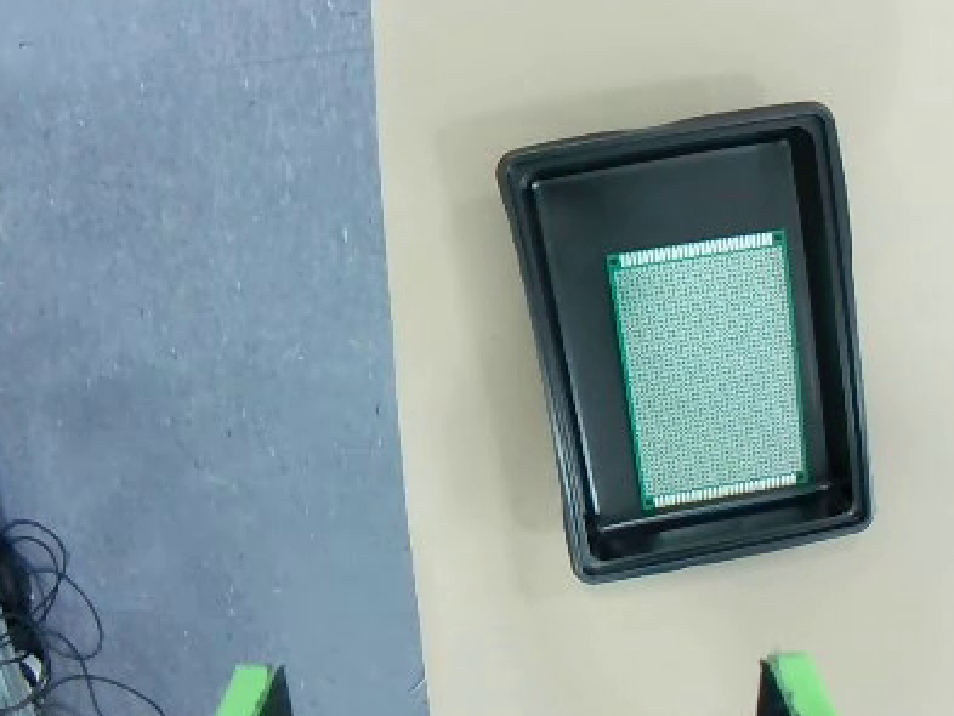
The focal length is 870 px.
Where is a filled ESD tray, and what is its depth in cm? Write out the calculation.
Pixel: (549, 277)
Opposite edges: (543, 368), (853, 310)
Span in the image = √((853 - 543)² + (368 - 310)²) = 315 px
Actual span ≈ 13.3 cm
Depth = focal length × actual span / span in the image = 870 × 13.3 / 315 = 36.7 cm
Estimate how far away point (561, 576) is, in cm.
41.8
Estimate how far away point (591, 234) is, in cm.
36.9
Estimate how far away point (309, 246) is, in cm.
126.0
